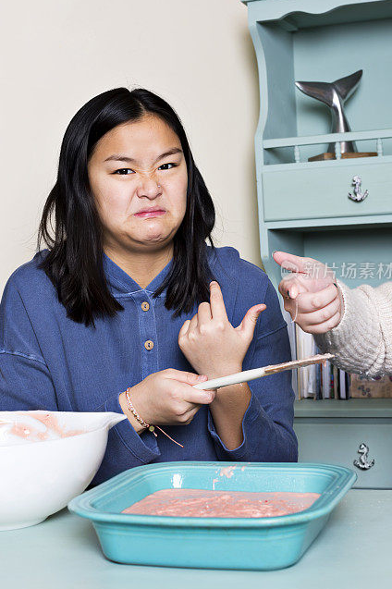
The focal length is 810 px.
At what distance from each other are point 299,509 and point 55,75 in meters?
1.51

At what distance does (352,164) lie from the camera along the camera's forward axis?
217 cm

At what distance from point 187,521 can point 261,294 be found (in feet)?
2.58

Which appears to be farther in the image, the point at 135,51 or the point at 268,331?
the point at 135,51

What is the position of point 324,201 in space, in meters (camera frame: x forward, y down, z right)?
(2.19, -0.25, 0.35)

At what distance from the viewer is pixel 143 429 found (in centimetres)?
125

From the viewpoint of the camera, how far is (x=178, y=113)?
2348 millimetres

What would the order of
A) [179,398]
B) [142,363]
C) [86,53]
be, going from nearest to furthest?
1. [179,398]
2. [142,363]
3. [86,53]

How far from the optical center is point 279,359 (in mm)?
1487

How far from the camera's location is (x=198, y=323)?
121 centimetres

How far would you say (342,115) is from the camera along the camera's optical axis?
7.68 ft

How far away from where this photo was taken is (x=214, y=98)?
2405 millimetres

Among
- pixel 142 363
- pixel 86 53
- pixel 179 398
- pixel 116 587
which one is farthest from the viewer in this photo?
pixel 86 53

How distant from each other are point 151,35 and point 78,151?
96 centimetres

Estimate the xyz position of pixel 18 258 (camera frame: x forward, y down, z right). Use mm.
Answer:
(2029, -91, -448)

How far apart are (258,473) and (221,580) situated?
0.25 m

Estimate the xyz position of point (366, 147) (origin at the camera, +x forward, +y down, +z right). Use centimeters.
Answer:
(243, -44, 51)

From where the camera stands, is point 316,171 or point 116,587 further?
point 316,171

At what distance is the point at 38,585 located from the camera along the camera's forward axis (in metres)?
0.79

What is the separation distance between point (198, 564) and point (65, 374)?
2.07 ft

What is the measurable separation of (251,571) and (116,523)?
141 millimetres

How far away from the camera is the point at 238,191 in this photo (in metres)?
2.43
